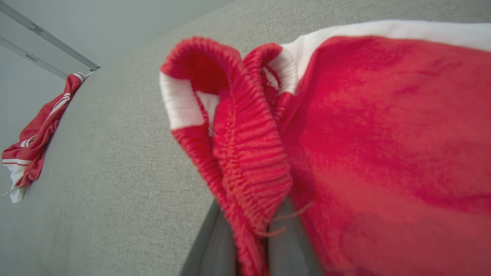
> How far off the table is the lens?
around 5.3 in
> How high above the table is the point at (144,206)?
around 0.0 in
